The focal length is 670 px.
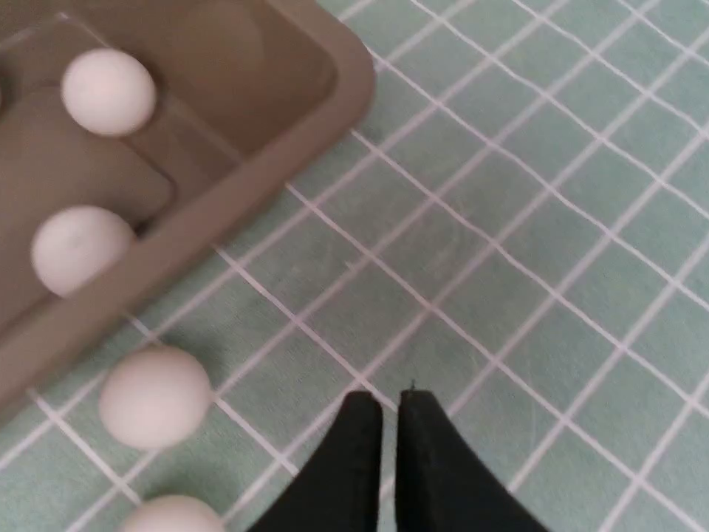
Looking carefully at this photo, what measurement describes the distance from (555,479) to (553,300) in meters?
0.082

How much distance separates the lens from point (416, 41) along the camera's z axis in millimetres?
377

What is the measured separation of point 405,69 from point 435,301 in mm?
138

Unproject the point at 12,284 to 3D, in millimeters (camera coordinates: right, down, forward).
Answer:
(-144, 8, 288)

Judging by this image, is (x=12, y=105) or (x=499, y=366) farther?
(x=12, y=105)

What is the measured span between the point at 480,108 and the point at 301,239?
0.414 ft

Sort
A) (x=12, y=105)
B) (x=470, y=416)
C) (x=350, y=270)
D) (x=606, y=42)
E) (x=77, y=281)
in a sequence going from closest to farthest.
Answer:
(x=77, y=281), (x=470, y=416), (x=350, y=270), (x=12, y=105), (x=606, y=42)

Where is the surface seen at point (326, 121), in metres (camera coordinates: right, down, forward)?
(-0.010, -0.050, 0.234)

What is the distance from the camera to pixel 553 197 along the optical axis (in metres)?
0.338

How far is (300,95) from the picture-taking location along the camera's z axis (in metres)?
0.275

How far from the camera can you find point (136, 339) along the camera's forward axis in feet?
0.932

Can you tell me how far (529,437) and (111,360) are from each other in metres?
0.178

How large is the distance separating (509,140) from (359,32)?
10.5 cm

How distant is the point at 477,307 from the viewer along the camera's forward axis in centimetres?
30.6

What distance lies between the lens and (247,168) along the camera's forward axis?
0.717 feet

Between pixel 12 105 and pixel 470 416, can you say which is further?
pixel 12 105

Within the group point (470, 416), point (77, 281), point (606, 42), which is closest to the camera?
point (77, 281)

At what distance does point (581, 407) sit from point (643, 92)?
0.634 ft

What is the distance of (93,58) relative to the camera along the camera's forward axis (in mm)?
302

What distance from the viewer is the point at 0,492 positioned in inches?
9.97

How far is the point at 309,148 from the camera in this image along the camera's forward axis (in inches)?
8.96

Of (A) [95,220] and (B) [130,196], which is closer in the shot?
(A) [95,220]

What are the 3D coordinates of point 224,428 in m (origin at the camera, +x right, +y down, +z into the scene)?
(-0.053, 0.066, 0.271)
